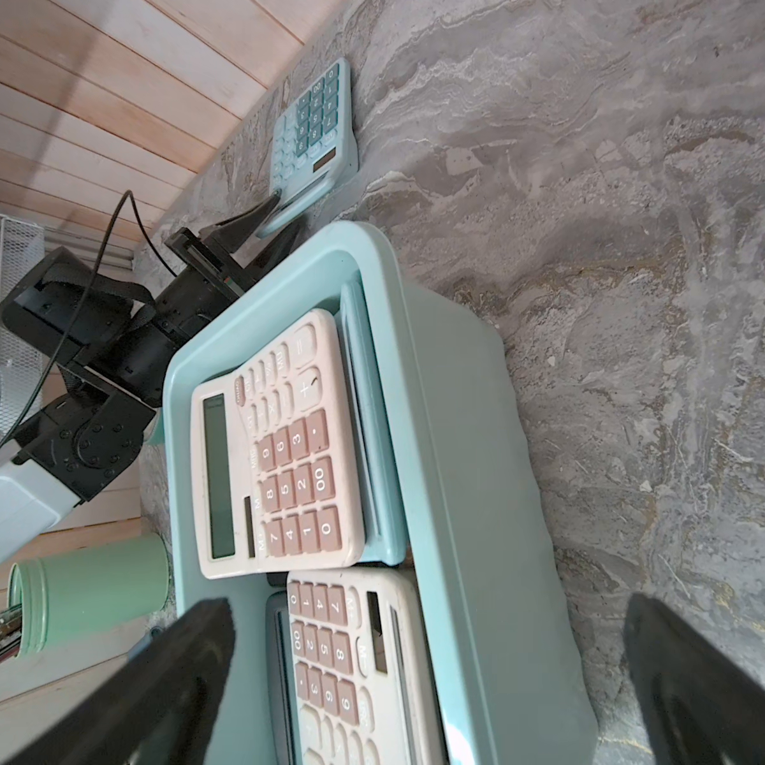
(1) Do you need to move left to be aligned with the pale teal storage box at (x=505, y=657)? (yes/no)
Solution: No.
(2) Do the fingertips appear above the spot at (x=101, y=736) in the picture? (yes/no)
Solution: Yes.
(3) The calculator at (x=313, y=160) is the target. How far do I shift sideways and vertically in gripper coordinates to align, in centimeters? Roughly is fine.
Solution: Left 12 centimeters, up 8 centimeters.
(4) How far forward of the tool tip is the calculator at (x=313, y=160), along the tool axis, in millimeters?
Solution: 386 millimeters.
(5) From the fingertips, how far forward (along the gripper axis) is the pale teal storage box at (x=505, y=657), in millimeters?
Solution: 45 millimeters.
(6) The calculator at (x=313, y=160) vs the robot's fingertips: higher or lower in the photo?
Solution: Higher.
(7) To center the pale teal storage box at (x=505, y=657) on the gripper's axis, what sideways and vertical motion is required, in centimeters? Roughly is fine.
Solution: Right 3 centimeters, down 8 centimeters.
